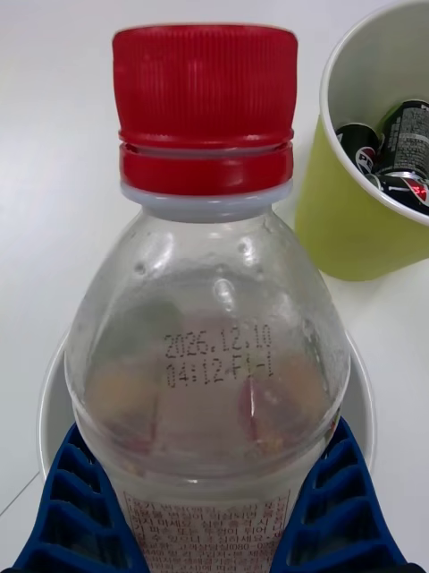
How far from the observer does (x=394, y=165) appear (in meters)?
0.338

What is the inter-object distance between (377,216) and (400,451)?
301mm

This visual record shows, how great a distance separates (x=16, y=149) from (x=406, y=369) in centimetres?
58.2

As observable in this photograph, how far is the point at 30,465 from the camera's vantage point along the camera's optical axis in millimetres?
378

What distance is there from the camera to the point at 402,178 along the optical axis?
310 millimetres

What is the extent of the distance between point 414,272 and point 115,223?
1.295 ft

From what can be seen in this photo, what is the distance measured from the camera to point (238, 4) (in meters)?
0.562

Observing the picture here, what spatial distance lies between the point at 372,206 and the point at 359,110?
0.570 ft

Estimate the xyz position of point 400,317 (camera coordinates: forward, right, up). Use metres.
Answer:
(0.449, 0.241, -0.037)

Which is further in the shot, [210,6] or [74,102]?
[210,6]

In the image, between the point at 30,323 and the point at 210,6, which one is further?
the point at 210,6

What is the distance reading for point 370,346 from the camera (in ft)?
1.447

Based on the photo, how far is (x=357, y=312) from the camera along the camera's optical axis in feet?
1.484

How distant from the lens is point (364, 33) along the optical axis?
0.285m

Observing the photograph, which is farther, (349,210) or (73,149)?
(73,149)

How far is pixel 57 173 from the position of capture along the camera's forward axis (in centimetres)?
46.3

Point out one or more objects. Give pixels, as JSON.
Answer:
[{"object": "plastic bottle", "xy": [208, 295]}, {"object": "gray bin", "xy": [51, 421]}]

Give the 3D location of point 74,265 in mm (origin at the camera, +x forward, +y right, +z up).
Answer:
(431, -170, 28)
